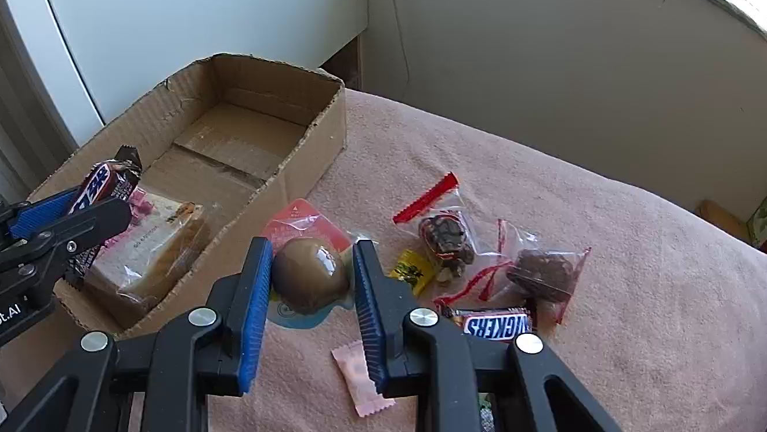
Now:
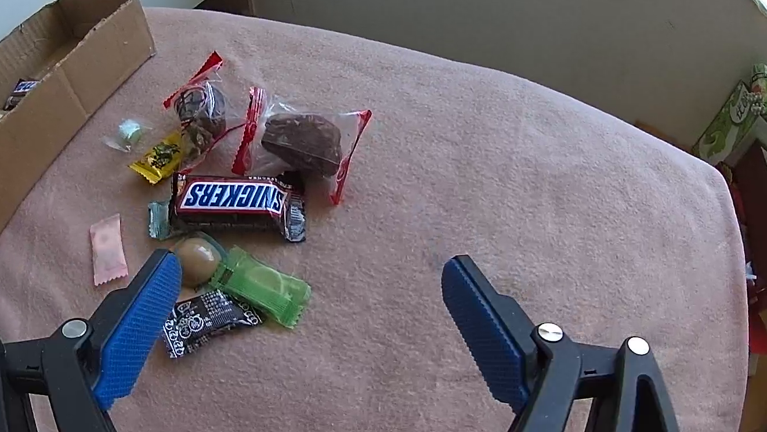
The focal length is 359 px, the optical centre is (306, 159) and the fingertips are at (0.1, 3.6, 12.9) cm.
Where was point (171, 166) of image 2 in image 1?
[417, 290]
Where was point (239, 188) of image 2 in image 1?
[505, 320]
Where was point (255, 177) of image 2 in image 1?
[513, 308]
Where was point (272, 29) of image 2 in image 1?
[465, 135]
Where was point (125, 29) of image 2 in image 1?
[333, 123]
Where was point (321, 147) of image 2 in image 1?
[564, 282]
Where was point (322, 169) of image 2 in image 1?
[559, 298]
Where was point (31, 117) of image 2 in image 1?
[248, 227]
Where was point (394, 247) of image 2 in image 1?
[595, 354]
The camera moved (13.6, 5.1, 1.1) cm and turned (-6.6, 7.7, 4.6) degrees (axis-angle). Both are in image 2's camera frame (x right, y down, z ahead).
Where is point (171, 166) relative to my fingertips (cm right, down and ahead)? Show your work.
Same point in image 1: (417, 290)
Lens distortion: too large to triangulate
Depth ~ 22.1 cm
Right of the camera ~ -8.7 cm
Down from the camera ~ 0.4 cm
Offset = (right, down, depth) - fingertips = (-8.7, 0.4, 22.1) - (0.1, 3.6, 12.9) = (-8.8, -3.2, 9.2) cm
Between the fingers? no
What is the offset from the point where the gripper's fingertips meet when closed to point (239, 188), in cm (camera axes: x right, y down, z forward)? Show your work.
Same point in image 1: (505, 320)
Lens distortion: too large to triangulate
Depth ~ 18.9 cm
Right of the camera = (x - centre x) * depth / focal length = (239 - 306) * 18.9 / 359 = -3.5 cm
Down from the camera = (y - centre y) * depth / focal length = (188 - 159) * 18.9 / 359 = 1.5 cm
Offset = (right, down, depth) - fingertips = (-3.5, 1.5, 18.9) - (0.1, 3.6, 12.9) = (-3.6, -2.1, 6.0) cm
Between the fingers? no
